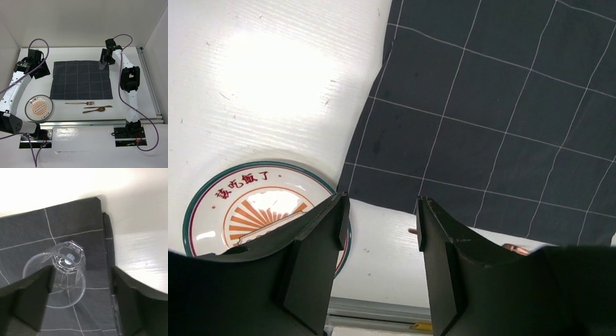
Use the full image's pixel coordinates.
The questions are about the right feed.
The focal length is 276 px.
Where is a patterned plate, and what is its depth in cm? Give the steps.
Position in the image: (237, 203)
Endpoints: (182, 233), (308, 171)
Span in pixels = √((308 - 182)² + (233 - 171)²) = 140 px
True span ≈ 16.9 cm
Distance from the camera = focal length · true span / span in pixels = 276 · 16.9 / 140 = 33.3 cm
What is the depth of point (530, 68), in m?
0.364
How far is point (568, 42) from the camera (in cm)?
36.2
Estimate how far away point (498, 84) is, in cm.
36.4
